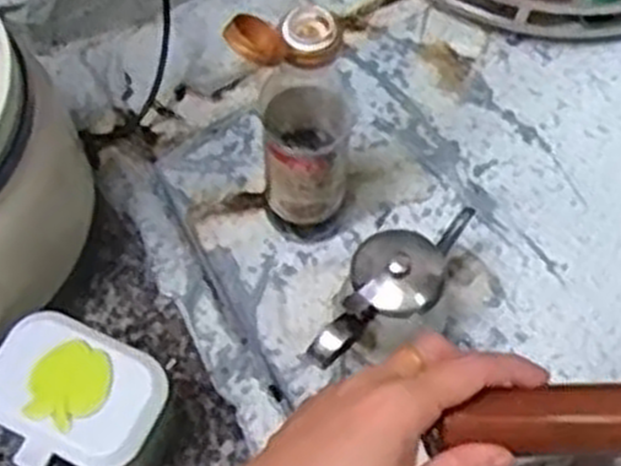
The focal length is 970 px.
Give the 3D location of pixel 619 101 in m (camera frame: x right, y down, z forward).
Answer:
(0.260, -0.113, 0.846)

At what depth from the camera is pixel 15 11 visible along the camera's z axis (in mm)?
792

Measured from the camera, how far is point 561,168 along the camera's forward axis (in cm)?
81.5

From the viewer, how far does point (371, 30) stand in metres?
0.875

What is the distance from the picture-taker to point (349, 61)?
0.858 m

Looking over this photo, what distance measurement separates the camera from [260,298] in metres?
0.753

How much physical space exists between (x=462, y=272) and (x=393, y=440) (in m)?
0.388

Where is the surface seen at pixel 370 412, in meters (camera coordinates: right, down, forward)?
(0.023, 0.072, 0.396)

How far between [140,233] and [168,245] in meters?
0.024

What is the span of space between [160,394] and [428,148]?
1.086ft

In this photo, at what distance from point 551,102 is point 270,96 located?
0.274 metres

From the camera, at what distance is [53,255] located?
657 millimetres

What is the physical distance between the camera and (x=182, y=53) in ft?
2.796

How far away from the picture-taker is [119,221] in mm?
755

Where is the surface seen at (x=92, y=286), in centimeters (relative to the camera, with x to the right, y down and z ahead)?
(-16.8, 4.1, 74.2)

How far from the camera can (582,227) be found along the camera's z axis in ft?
2.593
